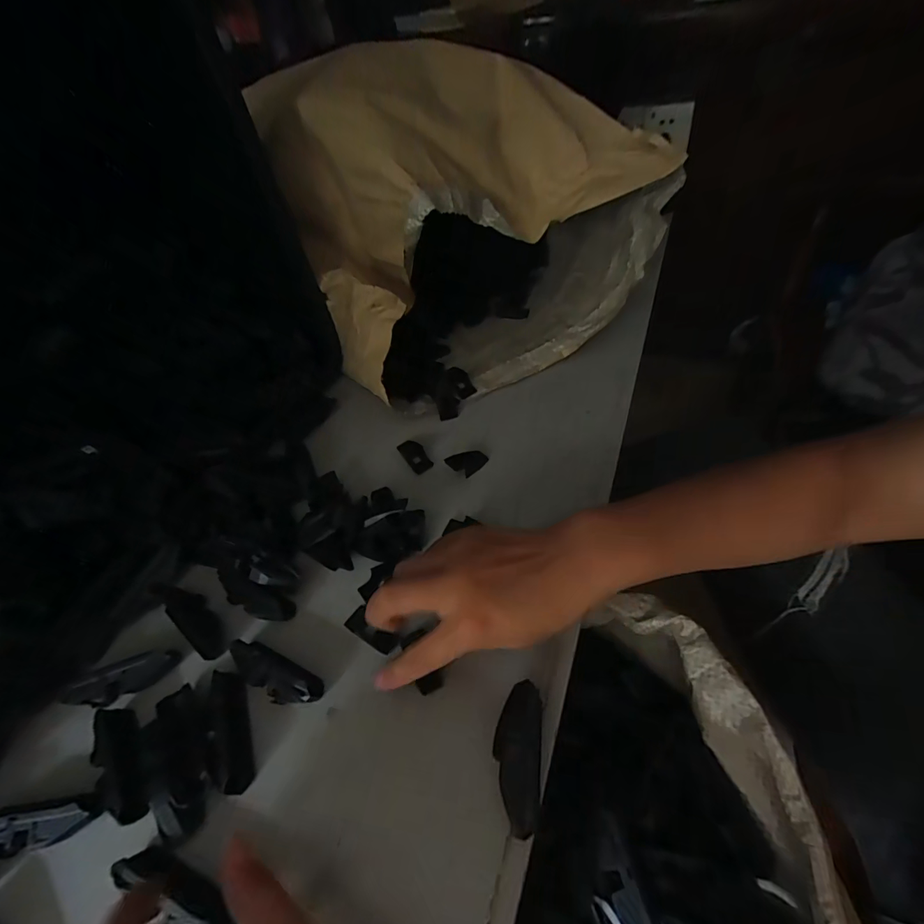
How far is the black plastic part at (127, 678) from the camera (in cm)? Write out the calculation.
Edge pixels: (64, 704), (178, 652)
Actual size ≈ 8.5 cm
Apparent size = √((178 − 64)² + (704 − 652)²) = 125 px
Focal length ≈ 460 px
Distance = focal length × actual size ÷ apparent size = 460 × 8.5 ÷ 125 = 31.3 cm
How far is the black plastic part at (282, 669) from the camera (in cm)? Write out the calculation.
Edge pixels: (230, 645), (320, 699)
Actual size ≈ 6.9 cm
Apparent size = √((320 − 230)² + (699 − 645)²) = 105 px
Distance = focal length × actual size ÷ apparent size = 460 × 6.9 ÷ 105 = 30.2 cm
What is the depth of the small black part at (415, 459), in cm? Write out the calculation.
Edge pixels: (405, 441), (425, 472)
Actual size ≈ 3.4 cm
Apparent size = √((425 − 405)² + (472 − 441)²) = 37 px
Distance = focal length × actual size ÷ apparent size = 460 × 3.4 ÷ 37 = 42.3 cm
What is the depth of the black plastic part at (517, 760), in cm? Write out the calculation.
Edge pixels: (522, 680), (518, 839)
Actual size ≈ 9.0 cm
Apparent size = √((522 − 518)² + (839 − 680)²) = 159 px
Distance = focal length × actual size ÷ apparent size = 460 × 9.0 ÷ 159 = 26.0 cm
